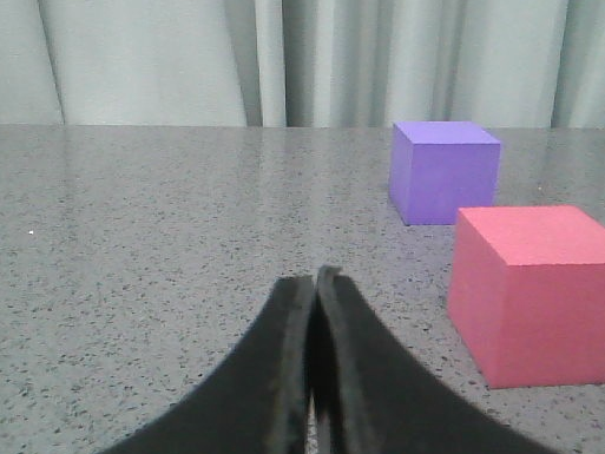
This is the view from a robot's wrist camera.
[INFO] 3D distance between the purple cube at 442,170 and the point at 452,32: 33 centimeters
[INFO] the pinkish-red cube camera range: 23 centimeters
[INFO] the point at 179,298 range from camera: 31 centimeters
